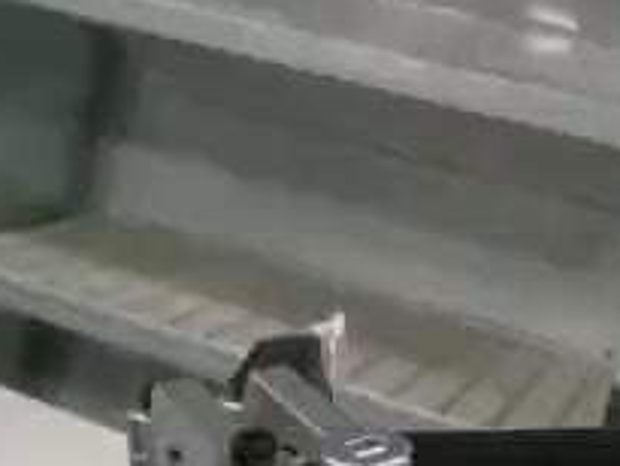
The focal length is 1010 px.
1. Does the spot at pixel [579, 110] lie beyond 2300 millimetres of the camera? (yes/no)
no
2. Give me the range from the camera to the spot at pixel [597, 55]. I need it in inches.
approx. 53.0 inches
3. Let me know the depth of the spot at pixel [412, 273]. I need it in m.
approx. 1.479 metres
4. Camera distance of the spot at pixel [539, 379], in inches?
approx. 49.5 inches
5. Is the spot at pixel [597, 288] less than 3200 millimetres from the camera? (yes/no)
yes
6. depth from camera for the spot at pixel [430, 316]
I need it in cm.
approx. 144.4 centimetres
